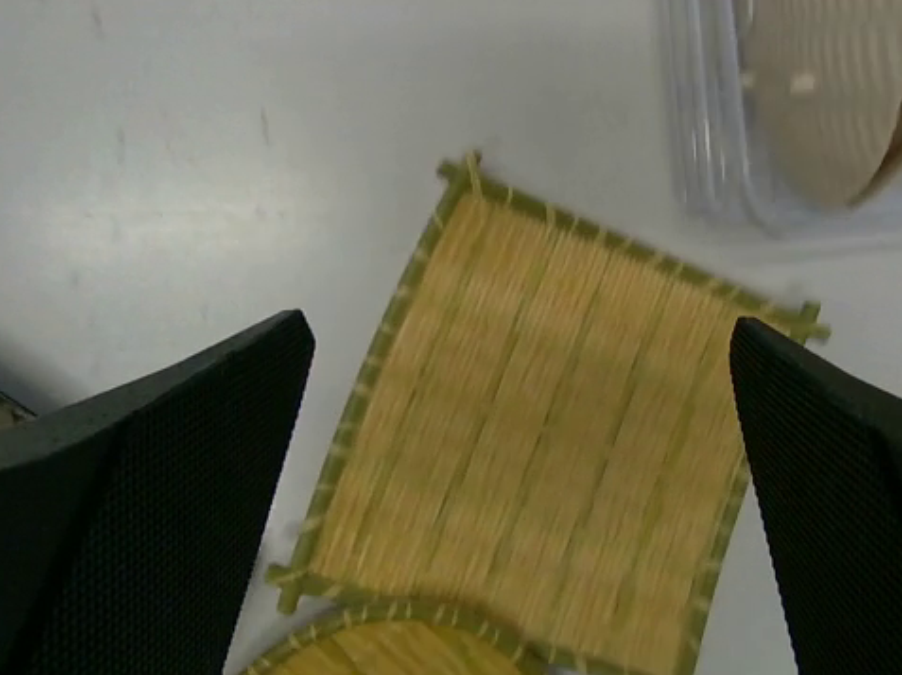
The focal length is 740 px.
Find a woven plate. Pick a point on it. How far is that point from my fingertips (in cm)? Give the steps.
Where the fingertips would meet: pixel (516, 325), depth: about 14.9 cm
Woven plate: pixel (534, 467), depth: about 37.2 cm
Forward = object depth - fingertip depth = 37.2 - 14.9 = 22.3 cm
Right of the fingertips: about 0.0 cm
Down from the fingertips: about 9.8 cm
Straight-line distance = sqrt(forward^2 + right^2 + down^2) = sqrt(22.3^2 + 0.0^2 + 9.8^2) = 24.4 cm
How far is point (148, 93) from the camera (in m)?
0.345
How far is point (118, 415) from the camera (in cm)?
9.2
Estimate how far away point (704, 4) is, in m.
0.410
